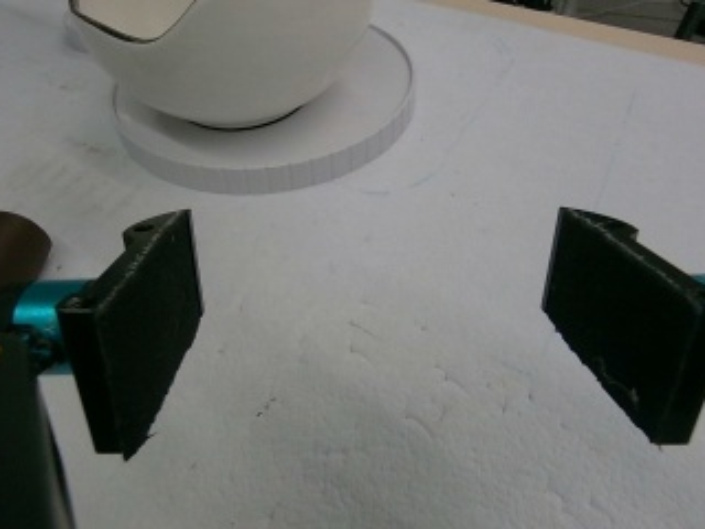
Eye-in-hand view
1. Tell me the distance from the camera to the spot at x=384, y=212.
A. 44 cm
B. 10 cm
C. 91 cm
D. 21 cm
D. 21 cm
2. I want to know how far the bowl seen at x=221, y=42 is from the camera.
A. 17 cm
B. 10 cm
A. 17 cm
3. Can you measure the bowl seen at x=221, y=42 to the spot at x=395, y=459?
A. 15 cm
B. 53 cm
C. 99 cm
D. 28 cm
A. 15 cm
